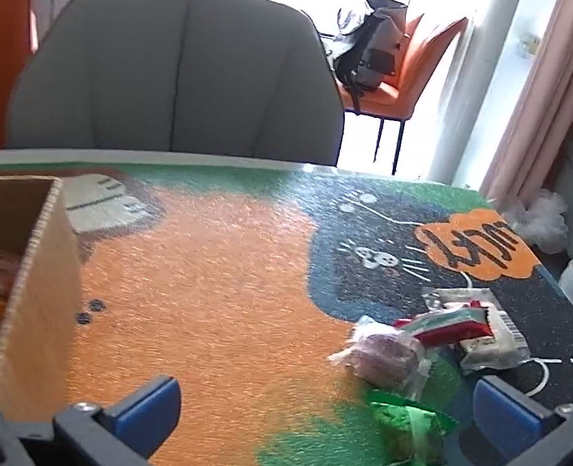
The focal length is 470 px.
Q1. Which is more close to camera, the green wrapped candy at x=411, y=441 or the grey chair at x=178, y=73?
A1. Closer: the green wrapped candy

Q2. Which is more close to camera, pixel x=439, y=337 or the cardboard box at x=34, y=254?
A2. Closer: the cardboard box at x=34, y=254

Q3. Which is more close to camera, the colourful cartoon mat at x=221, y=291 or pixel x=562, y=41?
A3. Closer: the colourful cartoon mat at x=221, y=291

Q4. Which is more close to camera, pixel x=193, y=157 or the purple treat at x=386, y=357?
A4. Closer: the purple treat at x=386, y=357

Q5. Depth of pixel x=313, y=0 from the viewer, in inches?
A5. Somewhere near 114 in.

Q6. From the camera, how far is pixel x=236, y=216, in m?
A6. Its depth is about 0.42 m.

